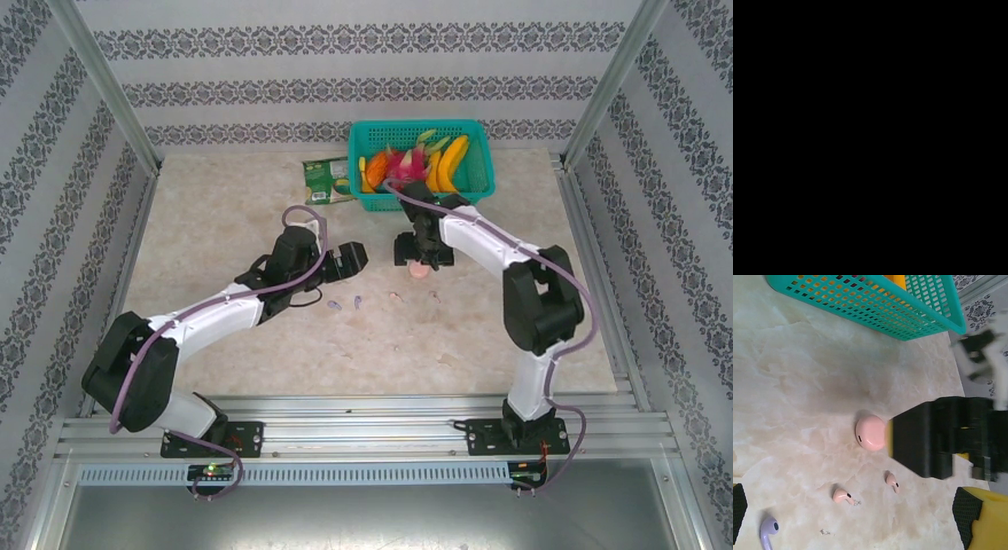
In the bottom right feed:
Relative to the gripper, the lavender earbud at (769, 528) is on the left.
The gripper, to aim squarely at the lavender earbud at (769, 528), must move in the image down.
